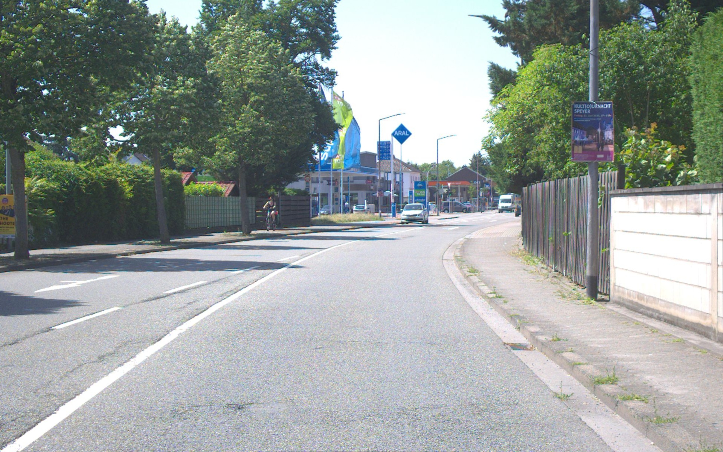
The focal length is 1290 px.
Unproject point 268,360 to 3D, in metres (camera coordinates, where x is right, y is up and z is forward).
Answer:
(-0.87, -1.33, 12.40)

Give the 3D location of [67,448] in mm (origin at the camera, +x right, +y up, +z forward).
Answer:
(-1793, -1387, 7936)

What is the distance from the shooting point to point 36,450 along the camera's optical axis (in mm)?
7864

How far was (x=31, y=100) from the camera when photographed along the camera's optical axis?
99.5ft

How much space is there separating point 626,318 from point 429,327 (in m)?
2.46

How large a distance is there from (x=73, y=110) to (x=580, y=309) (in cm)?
1788

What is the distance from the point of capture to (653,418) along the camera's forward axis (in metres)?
8.73

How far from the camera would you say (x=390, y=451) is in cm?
793

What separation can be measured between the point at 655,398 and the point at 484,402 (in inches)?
51.1

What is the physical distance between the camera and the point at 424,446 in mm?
8082

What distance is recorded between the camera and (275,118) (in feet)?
172

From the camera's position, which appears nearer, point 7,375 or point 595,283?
point 7,375

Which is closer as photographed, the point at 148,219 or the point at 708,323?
the point at 708,323

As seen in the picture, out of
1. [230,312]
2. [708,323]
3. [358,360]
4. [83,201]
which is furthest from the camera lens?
[83,201]

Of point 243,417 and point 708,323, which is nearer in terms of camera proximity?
point 243,417

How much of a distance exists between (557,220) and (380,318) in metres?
13.0

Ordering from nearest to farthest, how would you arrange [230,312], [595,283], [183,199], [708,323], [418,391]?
[418,391] → [708,323] → [230,312] → [595,283] → [183,199]

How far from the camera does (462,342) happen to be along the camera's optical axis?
46.8ft

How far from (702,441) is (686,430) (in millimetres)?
290

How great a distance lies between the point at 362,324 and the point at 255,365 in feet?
13.6

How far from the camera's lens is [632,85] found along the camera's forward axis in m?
23.5

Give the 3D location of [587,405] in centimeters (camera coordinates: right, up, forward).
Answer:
(178, -142, 1004)

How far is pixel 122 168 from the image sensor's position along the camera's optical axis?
4615 cm
